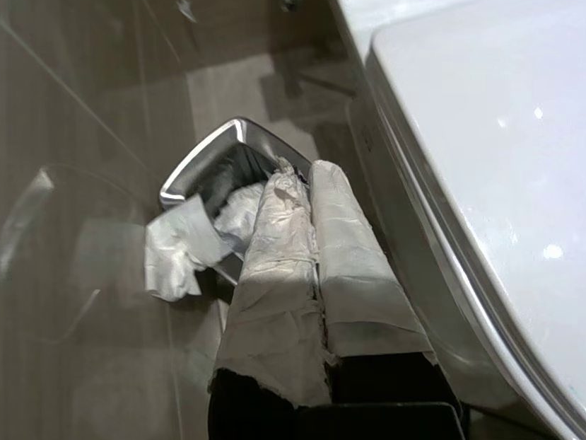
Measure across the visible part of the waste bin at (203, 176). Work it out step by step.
Actual span ≈ 17.8 cm
Edges: (159, 196), (282, 142)
Apparent span = √((282 - 159)² + (196 - 142)²) = 134 px
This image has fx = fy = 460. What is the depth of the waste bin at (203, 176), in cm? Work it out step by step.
Distance = focal length × actual span / apparent span = 460 × 17.8 / 134 = 61.1 cm
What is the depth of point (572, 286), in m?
0.350
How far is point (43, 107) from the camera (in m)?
0.383
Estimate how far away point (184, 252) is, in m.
0.564
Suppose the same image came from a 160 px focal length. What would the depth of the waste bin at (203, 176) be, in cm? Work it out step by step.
Distance = focal length × actual span / apparent span = 160 × 17.8 / 134 = 21.3 cm
